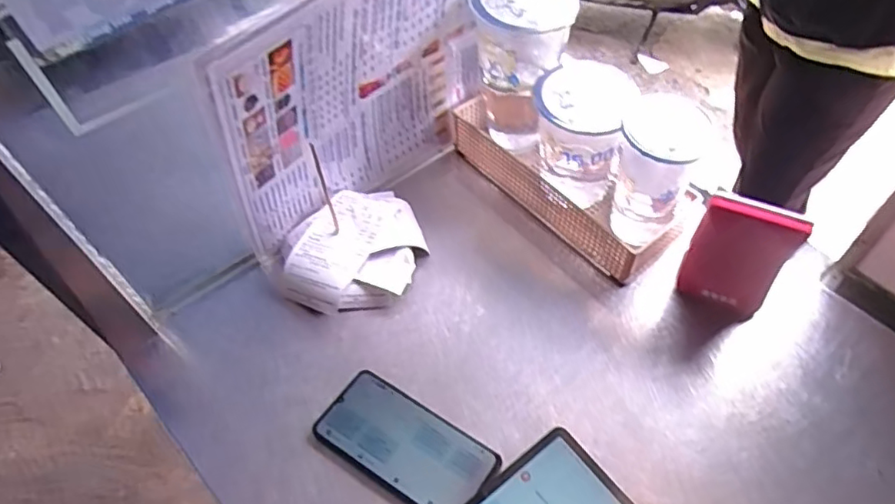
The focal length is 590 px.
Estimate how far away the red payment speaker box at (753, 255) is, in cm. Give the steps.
Edge pixels: (784, 209), (737, 318)
Actual size ≈ 12.1 cm
Size in pixels = √((784 − 737)² + (318 − 209)²) = 119 px
Distance from the camera = focal length × actual size / size in pixels = 590 × 12.1 / 119 = 60.0 cm
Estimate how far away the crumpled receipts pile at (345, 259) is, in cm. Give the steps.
Edge pixels: (282, 251), (429, 251)
Actual size ≈ 16.3 cm
Size in pixels = 429 − 282 = 147 px
Distance from the camera = focal length × actual size / size in pixels = 590 × 16.3 / 147 = 65.4 cm
